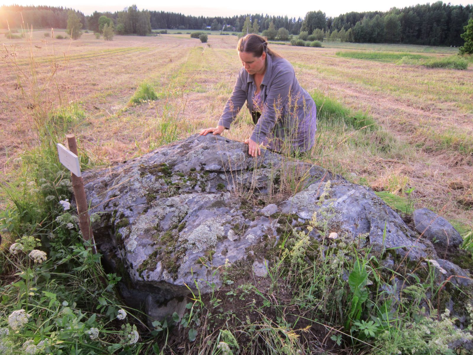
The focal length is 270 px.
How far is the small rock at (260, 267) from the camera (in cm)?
177.9
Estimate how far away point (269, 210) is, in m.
2.236
